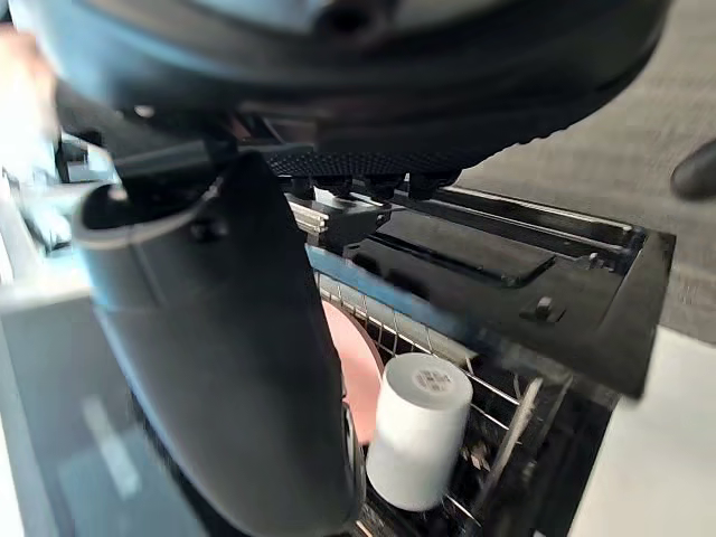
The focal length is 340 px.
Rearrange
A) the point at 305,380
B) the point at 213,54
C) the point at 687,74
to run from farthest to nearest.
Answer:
the point at 687,74
the point at 305,380
the point at 213,54

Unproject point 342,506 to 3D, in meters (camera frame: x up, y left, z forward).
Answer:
(-0.049, 0.004, 0.070)

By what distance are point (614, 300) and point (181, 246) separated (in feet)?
0.672

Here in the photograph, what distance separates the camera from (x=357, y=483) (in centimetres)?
7.8

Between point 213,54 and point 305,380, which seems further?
point 305,380

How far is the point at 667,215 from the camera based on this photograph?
1.668 feet

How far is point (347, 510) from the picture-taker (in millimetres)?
71

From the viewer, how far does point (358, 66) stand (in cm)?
4.3

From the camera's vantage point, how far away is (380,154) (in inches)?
2.50

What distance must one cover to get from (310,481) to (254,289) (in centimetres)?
3.8

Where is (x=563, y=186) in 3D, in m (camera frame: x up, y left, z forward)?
(0.156, -0.368, 0.617)

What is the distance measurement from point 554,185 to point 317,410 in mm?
699

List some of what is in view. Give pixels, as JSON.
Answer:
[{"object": "white cylindrical cup", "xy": [420, 431]}, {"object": "dark dishwasher door", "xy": [492, 275]}]

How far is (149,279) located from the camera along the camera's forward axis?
0.154 feet

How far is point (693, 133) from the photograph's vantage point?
18.66 inches

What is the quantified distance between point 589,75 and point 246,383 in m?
0.068

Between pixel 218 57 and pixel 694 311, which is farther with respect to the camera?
pixel 694 311

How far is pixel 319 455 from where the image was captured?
63 mm
